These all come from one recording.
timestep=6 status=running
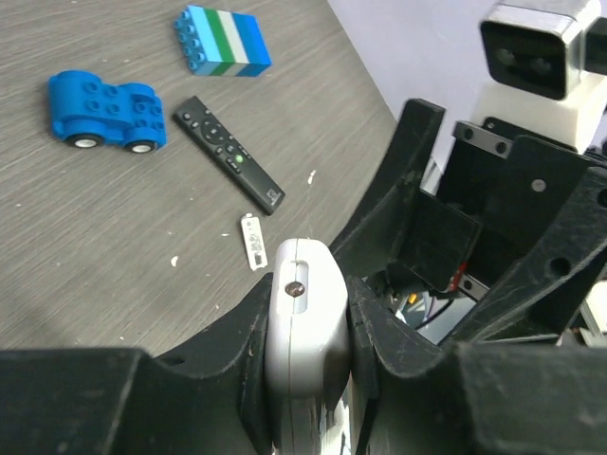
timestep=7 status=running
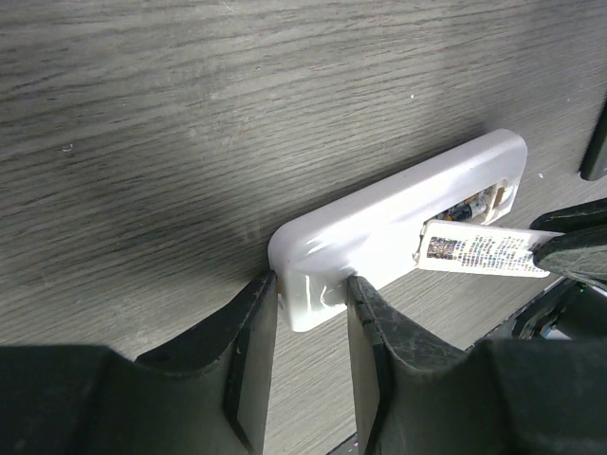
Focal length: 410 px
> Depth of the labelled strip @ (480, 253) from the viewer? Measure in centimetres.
16.0 cm
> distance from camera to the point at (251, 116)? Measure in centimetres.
11.5 cm
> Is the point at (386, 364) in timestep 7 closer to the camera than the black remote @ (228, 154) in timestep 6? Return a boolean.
True
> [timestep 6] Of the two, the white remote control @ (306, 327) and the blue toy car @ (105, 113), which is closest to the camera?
The white remote control
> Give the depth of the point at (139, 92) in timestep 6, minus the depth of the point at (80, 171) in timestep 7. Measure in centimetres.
28.3 cm
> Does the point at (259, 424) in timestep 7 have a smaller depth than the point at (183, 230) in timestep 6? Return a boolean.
True
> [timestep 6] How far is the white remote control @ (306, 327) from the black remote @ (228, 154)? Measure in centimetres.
38.2 cm
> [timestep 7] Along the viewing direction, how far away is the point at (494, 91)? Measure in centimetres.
17.8 cm
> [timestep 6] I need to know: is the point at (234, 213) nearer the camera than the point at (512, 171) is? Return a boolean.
False
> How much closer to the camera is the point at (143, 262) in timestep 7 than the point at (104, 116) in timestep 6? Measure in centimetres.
22.5 cm
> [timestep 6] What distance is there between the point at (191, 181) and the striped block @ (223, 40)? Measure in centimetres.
16.8 cm
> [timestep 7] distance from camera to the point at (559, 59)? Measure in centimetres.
19.8 cm
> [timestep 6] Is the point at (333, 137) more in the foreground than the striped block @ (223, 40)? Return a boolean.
False
